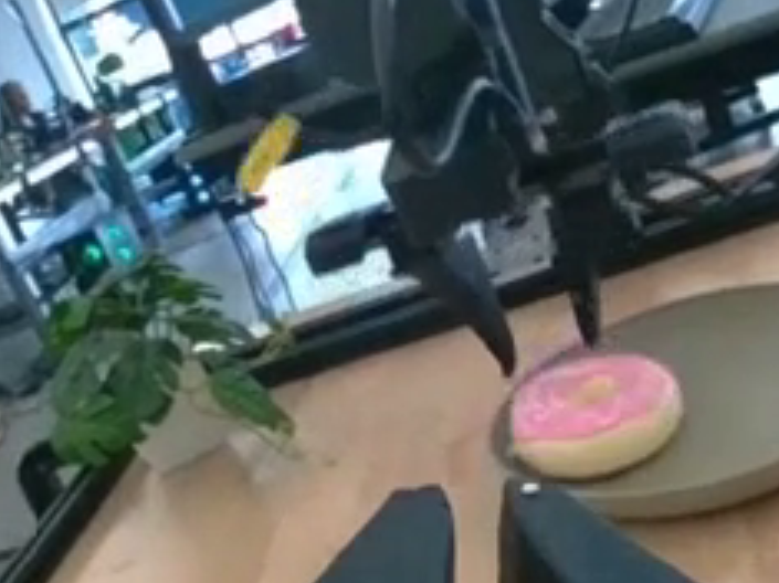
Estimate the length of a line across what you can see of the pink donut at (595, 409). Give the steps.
Physical span ≈ 7.9 cm
Opposite edges: (512, 417), (677, 417)
Span in the image = 677 - 512 = 165 px
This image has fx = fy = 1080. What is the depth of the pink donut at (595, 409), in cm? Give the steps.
Distance from the camera = focal length × physical span / span in the image = 1080 × 7.9 / 165 = 51.7 cm
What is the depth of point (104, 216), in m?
4.154
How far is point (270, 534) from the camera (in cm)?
59.0
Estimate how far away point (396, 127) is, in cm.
42.7
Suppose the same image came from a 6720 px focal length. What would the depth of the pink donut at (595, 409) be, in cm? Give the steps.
Distance from the camera = focal length × physical span / span in the image = 6720 × 7.9 / 165 = 321.7 cm
